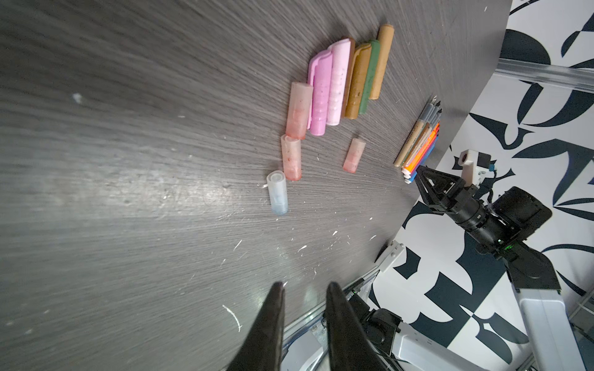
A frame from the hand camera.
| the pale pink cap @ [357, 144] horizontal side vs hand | right |
